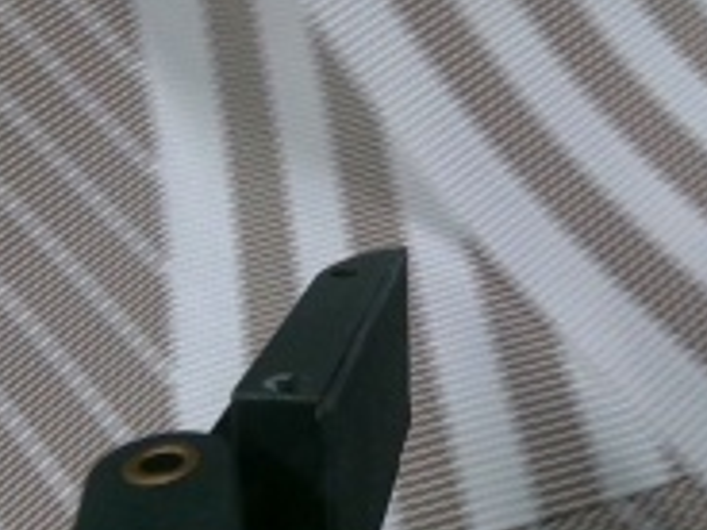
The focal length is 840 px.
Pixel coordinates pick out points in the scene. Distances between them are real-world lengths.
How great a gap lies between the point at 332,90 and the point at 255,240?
0.04 metres

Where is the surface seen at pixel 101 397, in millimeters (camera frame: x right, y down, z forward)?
(-47, 26, 176)

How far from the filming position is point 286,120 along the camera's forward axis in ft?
0.65

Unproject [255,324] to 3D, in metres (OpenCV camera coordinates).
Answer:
(-0.018, 0.012, 0.175)

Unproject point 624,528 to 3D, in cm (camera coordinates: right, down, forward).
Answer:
(4.6, 4.5, 13.6)

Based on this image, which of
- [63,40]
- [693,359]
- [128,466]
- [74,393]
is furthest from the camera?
[63,40]

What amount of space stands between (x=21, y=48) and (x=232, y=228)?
7.7 centimetres

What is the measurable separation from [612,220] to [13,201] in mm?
134

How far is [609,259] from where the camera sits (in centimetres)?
16.1

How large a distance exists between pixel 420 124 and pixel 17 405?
0.322 feet

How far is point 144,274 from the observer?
18.9cm

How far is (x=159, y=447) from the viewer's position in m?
0.07

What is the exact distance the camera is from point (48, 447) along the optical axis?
0.17 meters

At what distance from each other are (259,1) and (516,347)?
10.8cm

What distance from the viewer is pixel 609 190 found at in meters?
0.17

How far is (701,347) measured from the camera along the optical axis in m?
0.15

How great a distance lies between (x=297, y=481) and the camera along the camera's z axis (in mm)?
73

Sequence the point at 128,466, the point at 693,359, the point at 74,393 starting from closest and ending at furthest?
the point at 128,466 < the point at 693,359 < the point at 74,393

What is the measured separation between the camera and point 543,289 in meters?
0.16

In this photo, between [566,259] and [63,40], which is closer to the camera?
[566,259]

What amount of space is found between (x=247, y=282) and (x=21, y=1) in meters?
0.10

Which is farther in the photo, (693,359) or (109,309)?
(109,309)
